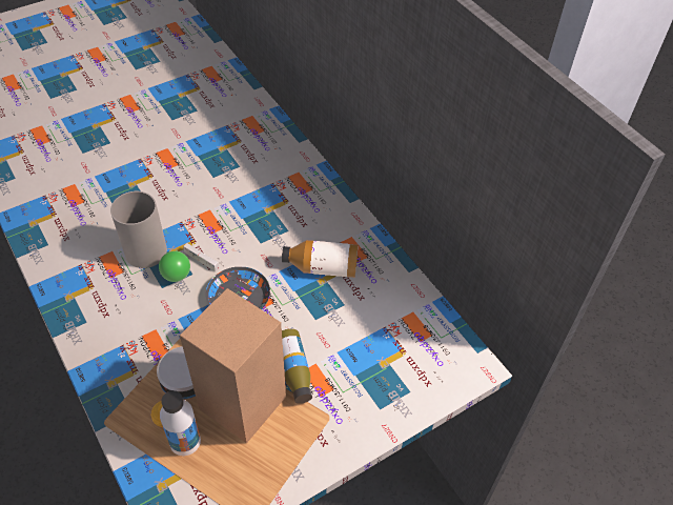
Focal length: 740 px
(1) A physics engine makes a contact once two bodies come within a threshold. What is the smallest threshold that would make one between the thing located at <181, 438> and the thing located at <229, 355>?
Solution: 3.0 cm.
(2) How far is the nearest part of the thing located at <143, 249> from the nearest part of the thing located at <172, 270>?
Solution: 1.9 cm.
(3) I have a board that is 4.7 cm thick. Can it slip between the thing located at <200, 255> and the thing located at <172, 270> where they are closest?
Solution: No.
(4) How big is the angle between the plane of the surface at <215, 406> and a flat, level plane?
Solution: 90°.
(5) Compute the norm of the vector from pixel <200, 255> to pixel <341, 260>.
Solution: 26.7 cm.
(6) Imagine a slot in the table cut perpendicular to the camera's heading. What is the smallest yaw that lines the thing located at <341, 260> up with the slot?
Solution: 6°.
